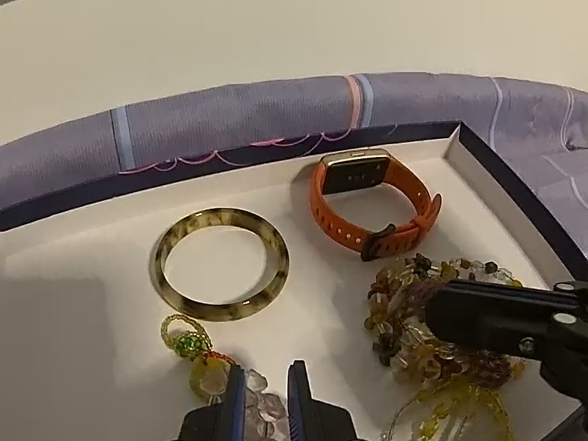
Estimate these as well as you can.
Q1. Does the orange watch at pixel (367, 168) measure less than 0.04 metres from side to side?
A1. No

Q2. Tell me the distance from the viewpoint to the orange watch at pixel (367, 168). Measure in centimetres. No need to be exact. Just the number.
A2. 21

